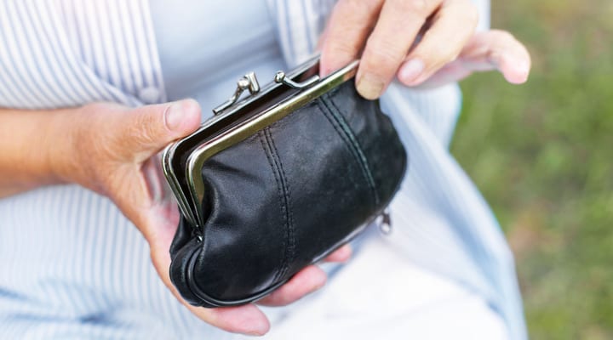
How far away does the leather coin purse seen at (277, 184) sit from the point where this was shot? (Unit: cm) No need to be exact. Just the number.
45
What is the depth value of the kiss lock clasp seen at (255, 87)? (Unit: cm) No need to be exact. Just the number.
44
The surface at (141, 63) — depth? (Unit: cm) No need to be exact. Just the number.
49
